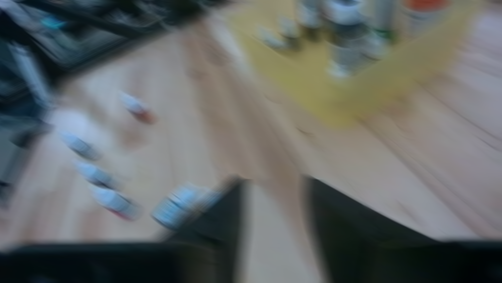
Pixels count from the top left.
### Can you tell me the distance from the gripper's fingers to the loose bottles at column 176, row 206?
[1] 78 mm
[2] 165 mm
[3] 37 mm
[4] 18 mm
2

